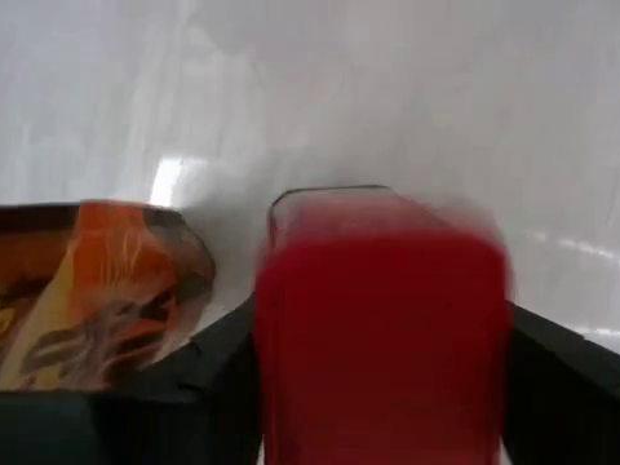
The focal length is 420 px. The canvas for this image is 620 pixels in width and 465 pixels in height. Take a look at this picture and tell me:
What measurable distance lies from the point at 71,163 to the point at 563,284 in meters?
0.192

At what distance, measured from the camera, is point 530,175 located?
15.8 centimetres

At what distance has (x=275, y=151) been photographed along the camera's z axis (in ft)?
0.493

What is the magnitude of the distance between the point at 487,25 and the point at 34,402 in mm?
168

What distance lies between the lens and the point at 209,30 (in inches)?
5.61

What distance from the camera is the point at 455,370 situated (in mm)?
74

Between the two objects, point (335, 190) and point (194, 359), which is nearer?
point (194, 359)

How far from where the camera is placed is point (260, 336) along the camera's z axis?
7.4 centimetres

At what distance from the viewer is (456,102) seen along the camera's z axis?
0.499ft

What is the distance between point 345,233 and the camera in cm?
7.1

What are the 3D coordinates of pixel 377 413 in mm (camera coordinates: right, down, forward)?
(12, 33, 74)

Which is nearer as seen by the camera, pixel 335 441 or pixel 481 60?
pixel 335 441

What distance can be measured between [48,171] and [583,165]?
0.197 m

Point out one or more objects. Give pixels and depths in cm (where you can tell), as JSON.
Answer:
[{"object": "orange packet", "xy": [44, 310]}, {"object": "red box", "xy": [381, 337], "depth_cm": 7.2}]

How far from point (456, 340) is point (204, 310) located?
0.344 feet

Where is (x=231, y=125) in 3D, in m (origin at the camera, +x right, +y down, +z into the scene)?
(-0.027, -0.037, 0.148)

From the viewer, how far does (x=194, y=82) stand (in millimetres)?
145
